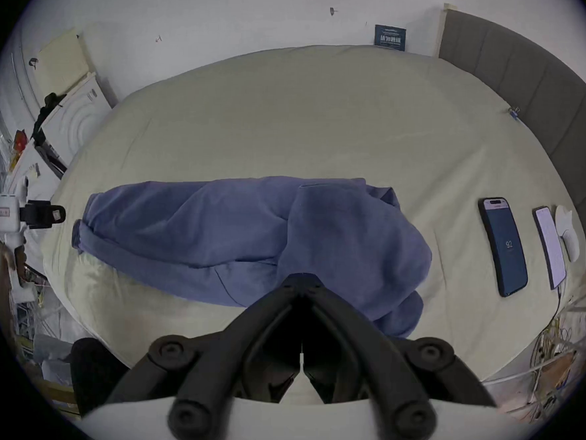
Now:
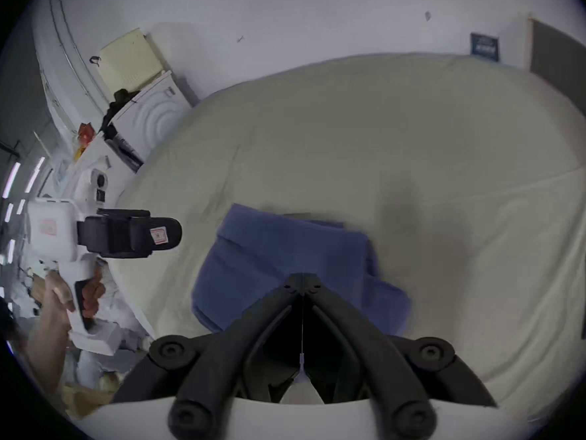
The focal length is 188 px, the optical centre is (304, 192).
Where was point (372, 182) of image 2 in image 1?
[209, 153]
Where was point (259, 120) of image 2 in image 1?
[154, 116]
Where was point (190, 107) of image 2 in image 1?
[109, 108]
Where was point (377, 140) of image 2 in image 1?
[227, 121]
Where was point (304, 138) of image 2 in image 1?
[177, 127]
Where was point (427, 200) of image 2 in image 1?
[247, 160]
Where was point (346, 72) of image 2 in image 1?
[237, 68]
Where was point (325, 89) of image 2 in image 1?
[211, 84]
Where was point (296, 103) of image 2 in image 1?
[184, 99]
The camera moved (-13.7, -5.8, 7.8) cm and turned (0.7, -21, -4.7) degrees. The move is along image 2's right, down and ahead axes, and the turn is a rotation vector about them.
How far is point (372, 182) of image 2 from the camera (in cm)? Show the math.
In image 1: (209, 153)
Lens distortion: too large to triangulate
Depth by eye: about 25.5 cm
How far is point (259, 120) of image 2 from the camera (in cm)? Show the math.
In image 1: (154, 116)
Lens distortion: too large to triangulate
Depth by eye: about 49.9 cm
